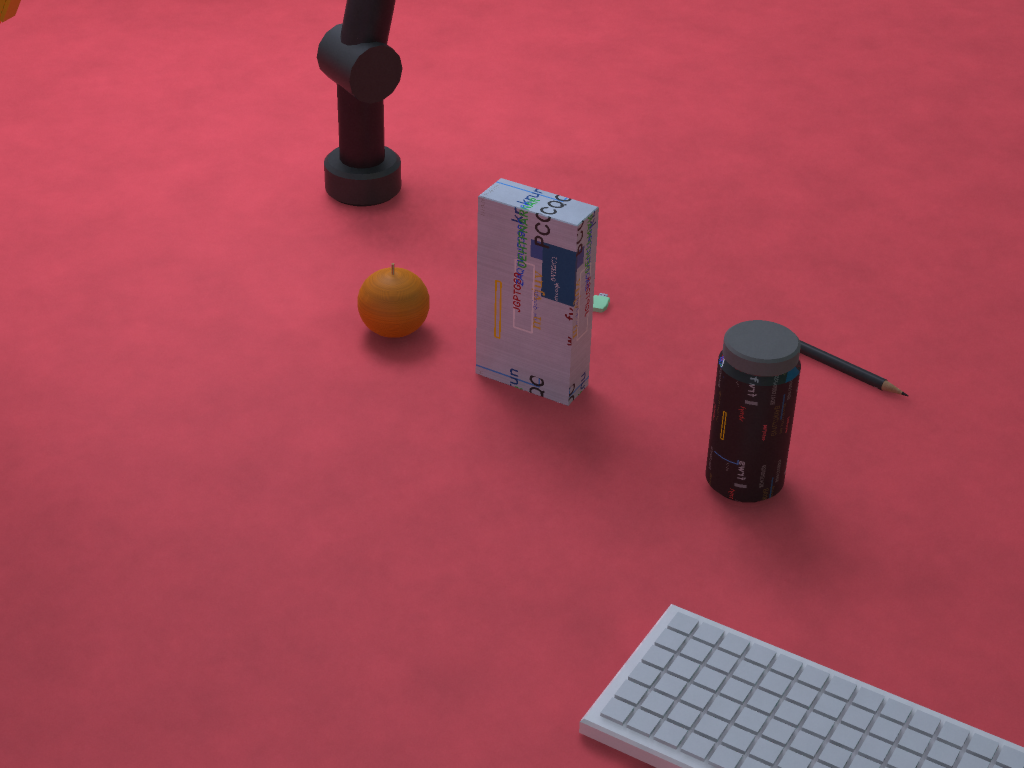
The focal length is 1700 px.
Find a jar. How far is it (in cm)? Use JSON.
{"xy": [753, 410], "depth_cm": 122.9}
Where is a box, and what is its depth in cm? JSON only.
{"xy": [535, 289], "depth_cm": 133.7}
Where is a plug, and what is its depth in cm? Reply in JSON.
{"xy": [600, 302], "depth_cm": 150.1}
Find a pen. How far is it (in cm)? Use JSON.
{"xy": [848, 368], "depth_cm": 142.1}
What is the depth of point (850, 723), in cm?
107.9
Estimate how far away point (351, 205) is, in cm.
164.5
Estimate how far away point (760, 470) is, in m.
1.260
